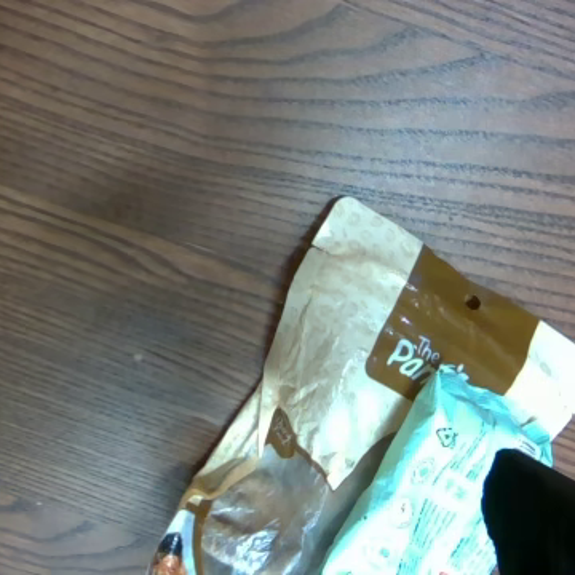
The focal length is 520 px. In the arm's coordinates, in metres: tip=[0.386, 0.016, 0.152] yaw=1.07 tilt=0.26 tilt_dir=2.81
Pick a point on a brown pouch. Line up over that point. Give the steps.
Brown pouch: at (387, 317)
Spot straight below the gripper: (244, 294)
Gap right in the image ≈ 0.062 m
Gap up in the image ≈ -0.003 m
Image right, in the arm's axes = (cos(yaw), sin(yaw)) = (cos(1.07), sin(1.07)) = (0.480, 0.877)
Image up, in the arm's axes = (-sin(yaw), cos(yaw)) = (-0.877, 0.480)
Move = gap right × image right + gap up × image up = 0.062 × (0.480, 0.877) + (-0.003) × (-0.877, 0.480) = (0.032, 0.053) m
Goal = tip + move = (0.386, 0.016) + (0.032, 0.053) = (0.418, 0.069) m
Distance to move = √(0.032² + 0.053²) = 0.062 m
Lined up before the move (within 0.02 m)? 0.062 ≥ 0.02, so no
